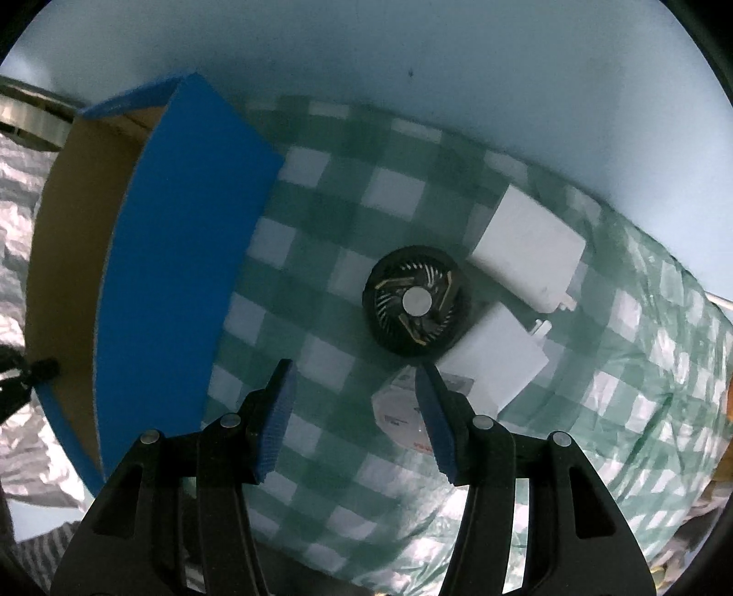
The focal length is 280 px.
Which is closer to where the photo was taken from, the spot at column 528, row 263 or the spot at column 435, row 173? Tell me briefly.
Should be the spot at column 528, row 263.
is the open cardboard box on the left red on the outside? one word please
blue
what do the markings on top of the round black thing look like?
it has a ring of slanted, swirling lines around a pale round center.
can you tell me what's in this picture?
a gripper is reaching over a checkered cloth with a round black object, a couple of white blocky items and a clear-looking piece on it, next to an open box.
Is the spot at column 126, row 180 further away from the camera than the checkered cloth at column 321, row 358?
yes
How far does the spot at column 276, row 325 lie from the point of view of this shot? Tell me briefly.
About 188mm.
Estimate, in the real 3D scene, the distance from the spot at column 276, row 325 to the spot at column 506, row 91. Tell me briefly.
About 202mm, straight-line.
